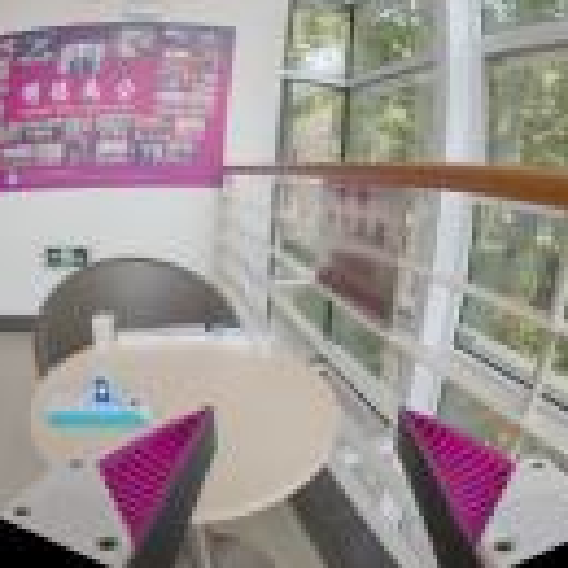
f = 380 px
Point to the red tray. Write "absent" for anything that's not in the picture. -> absent
Is the round white counter at (190, 386) in front of point (58, 107), as seen from the camera? True or false? Write "absent" for anything that's not in the picture. -> true
